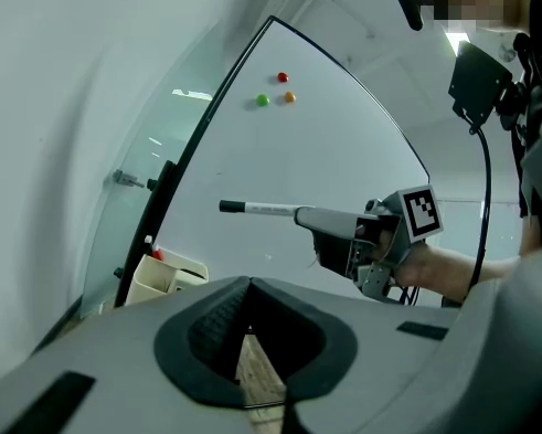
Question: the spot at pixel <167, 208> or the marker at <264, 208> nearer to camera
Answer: the marker at <264, 208>

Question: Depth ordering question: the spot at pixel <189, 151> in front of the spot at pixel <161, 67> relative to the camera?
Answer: yes

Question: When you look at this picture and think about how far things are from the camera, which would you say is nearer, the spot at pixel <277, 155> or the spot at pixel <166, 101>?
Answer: the spot at pixel <277, 155>

